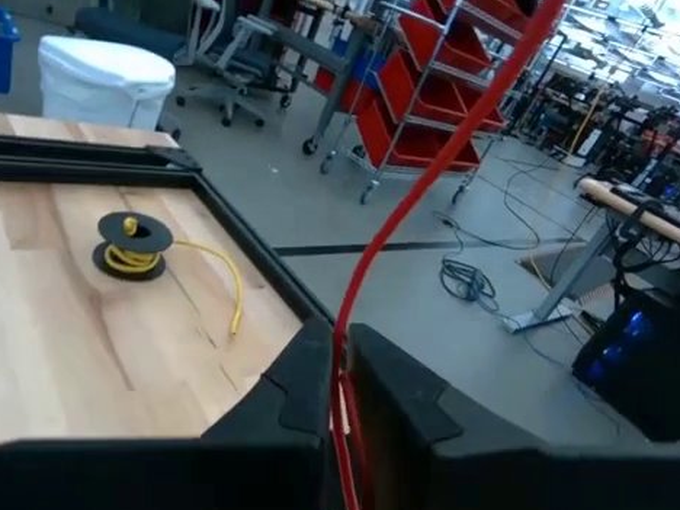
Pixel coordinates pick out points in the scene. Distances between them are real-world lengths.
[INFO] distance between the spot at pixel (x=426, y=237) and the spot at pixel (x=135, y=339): 272.3 centimetres
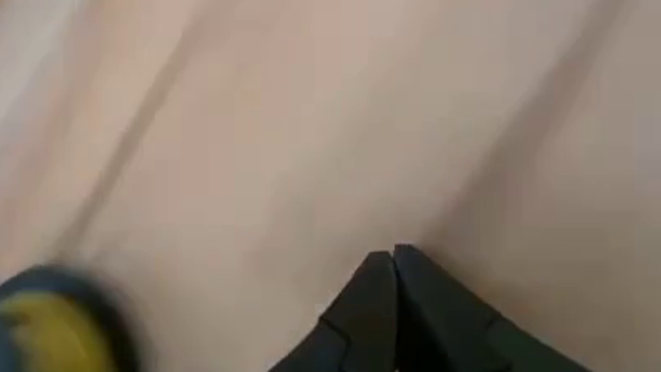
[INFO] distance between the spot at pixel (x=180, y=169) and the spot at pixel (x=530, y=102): 8.0 centimetres
